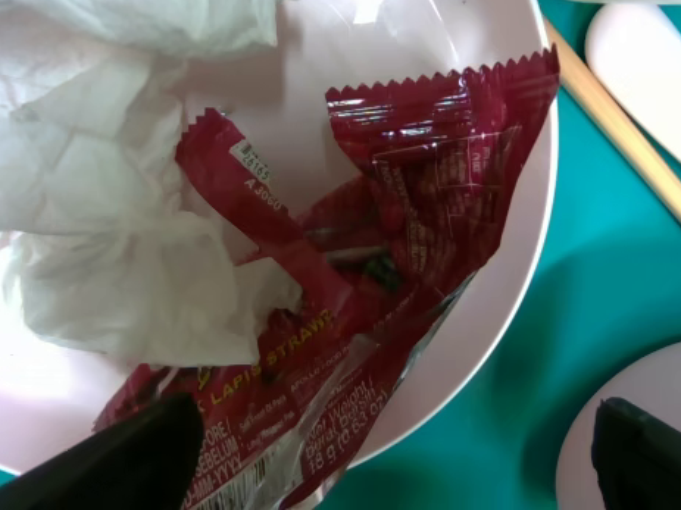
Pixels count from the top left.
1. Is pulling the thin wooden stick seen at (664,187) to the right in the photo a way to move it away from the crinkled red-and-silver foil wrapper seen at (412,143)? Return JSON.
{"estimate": "yes"}
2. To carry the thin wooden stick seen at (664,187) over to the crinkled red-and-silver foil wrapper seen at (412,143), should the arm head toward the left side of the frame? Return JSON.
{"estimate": "yes"}
